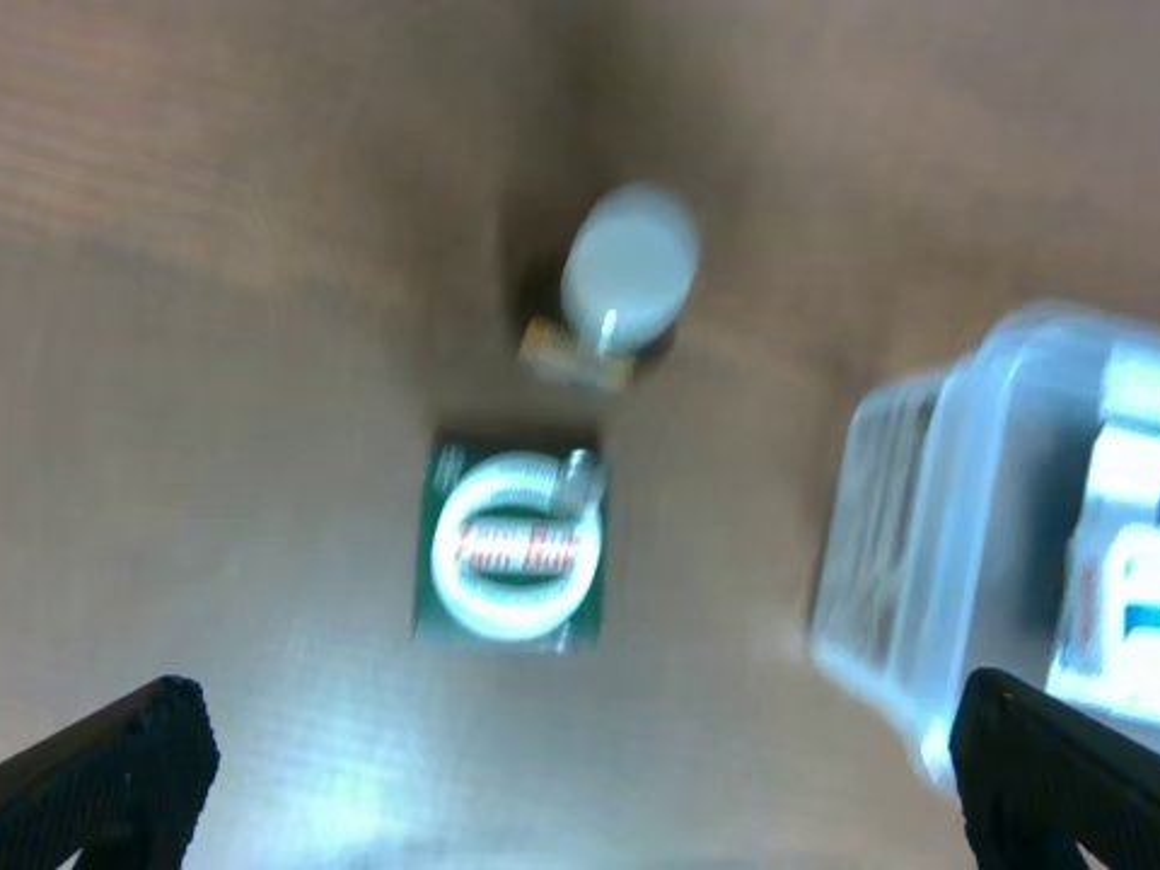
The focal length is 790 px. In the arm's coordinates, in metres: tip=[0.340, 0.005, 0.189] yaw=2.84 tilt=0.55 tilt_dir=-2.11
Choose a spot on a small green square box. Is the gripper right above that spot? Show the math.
Small green square box: at (513, 530)
Going straight down, the gripper lands at: (483, 576)
Gap right in the picture ≈ 0.010 m
Gap up in the picture ≈ 0.016 m
Picture right, in the arm's axes = (cos(yaw), sin(yaw)) = (cos(2.84), sin(2.84)) = (-0.955, 0.297)
Picture up, in the arm's axes = (-sin(yaw), cos(yaw)) = (-0.297, -0.955)
Move = gap right * picture right + gap up * picture up = 0.010 * (-0.955, 0.297) + 0.016 * (-0.297, -0.955) = (-0.014, -0.012) m
New position = tip + move = (0.340, 0.005) + (-0.014, -0.012) = (0.326, -0.007) m
Length of the move = sqrt((-0.014)^2 + (-0.012)^2) = 0.018 m
Lined up (within 0.02 m)? 0.018 < 0.02, so yes
